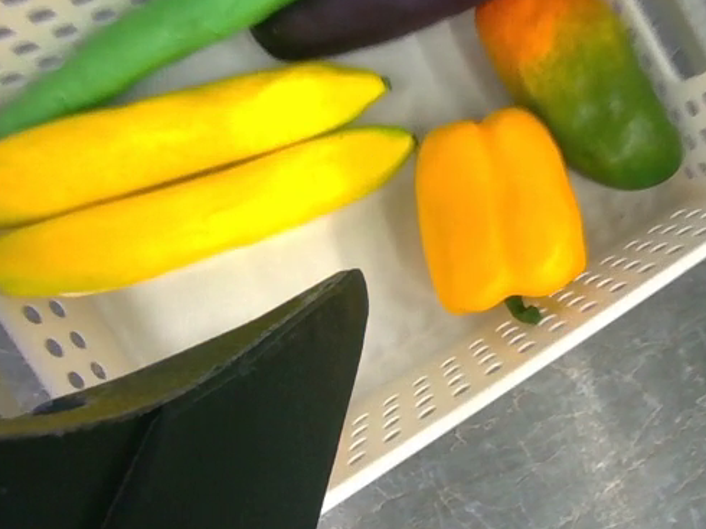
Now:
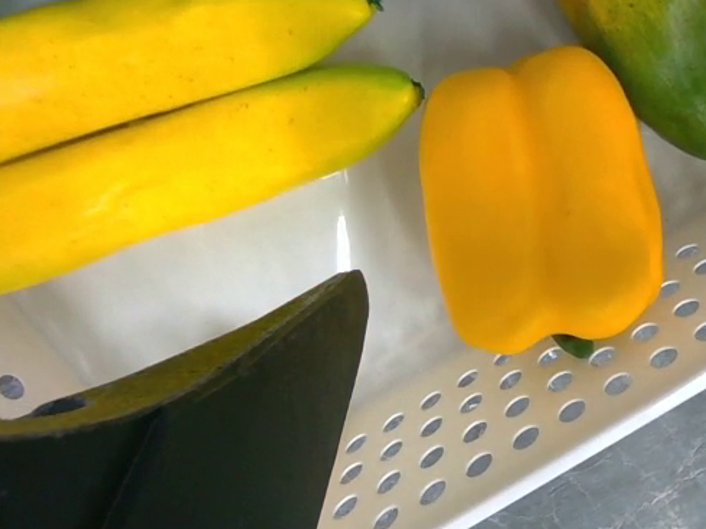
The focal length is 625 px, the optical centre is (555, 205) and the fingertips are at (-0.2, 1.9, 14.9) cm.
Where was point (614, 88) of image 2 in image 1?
[544, 131]
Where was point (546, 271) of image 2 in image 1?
[502, 250]
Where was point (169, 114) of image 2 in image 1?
[247, 161]
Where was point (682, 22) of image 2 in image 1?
[584, 90]
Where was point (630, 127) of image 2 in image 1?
[556, 156]
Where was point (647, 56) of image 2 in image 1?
[564, 112]
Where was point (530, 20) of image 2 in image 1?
[487, 106]
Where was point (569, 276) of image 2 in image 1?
[519, 248]
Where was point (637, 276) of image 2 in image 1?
[565, 246]
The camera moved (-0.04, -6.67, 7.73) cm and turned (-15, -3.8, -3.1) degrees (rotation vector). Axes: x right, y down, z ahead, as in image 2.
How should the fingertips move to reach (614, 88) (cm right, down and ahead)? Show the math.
In image 1: (544, 131)
Lens distortion: small
Corrected for the turn = (544, 131) rotated by (15, 3.8, 3.1) degrees = (595, -44)
Disparity in y = -44 - 88 = -132 px
Pixels from centre = -44 - 205 = -249 px
Depth = (focal length × move down - pixels from centre × move ahead) / disparity = (625 × (-6.67) - (-249) × 7.73) / (-132) = (-4168.75 - (-1924.77)) / (-132) = -2243.98 / (-132) = 17.0 cm
Right of the camera = (x - centre x) × depth / focal length = (614 - 555) × 17.0 / 625 = 1.6 cm
Down from the camera = (y - centre y) × depth / focal length = (88 - 205) × 17.0 / 625 = -3.2 cm
From the fingertips = (right, down, depth) - fingertips = (1.6, -3.2, 17.0) - (-0.2, 1.9, 14.9) = (1.8, -5.1, 2.1) cm
If I closed now, would that point be between the fingertips? no
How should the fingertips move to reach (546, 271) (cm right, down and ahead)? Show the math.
In image 1: (502, 250)
Lens distortion: small
Corrected for the turn = (502, 250) rotated by (15, 3.8, 3.1) degrees = (545, 83)
Disparity in y = 83 - 271 = -188 px
Pixels from centre = 83 - 205 = -122 px
Depth = (focal length × move down - pixels from centre × move ahead) / disparity = (625 × (-6.67) - (-122) × 7.73) / (-188) = (-4168.75 - (-943.06)) / (-188) = -3225.69 / (-188) = 17.2 cm
Right of the camera = (x - centre x) × depth / focal length = (546 - 555) × 17.2 / 625 = -0.2 cm
Down from the camera = (y - centre y) × depth / focal length = (271 - 205) × 17.2 / 625 = 1.8 cm
From the fingertips = (right, down, depth) - fingertips = (-0.2, 1.8, 17.2) - (-0.2, 1.9, 14.9) = (0.0, -0.1, 2.3) cm
If I closed now, would that point be between the fingertips? maybe
